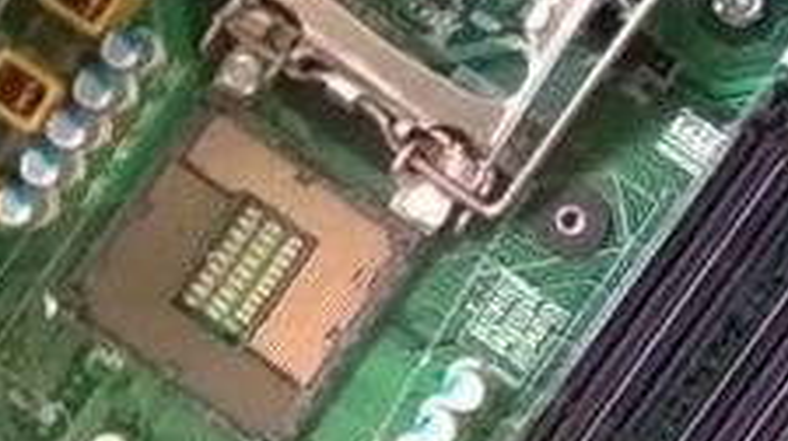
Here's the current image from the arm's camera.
Hit the open CPU socket sideways toward the nearest side edge of the frame. Which way is that, right or left?
Answer: left
Right or left: which direction should I push the open CPU socket to widen its gap from the photo's centre line?
Answer: left
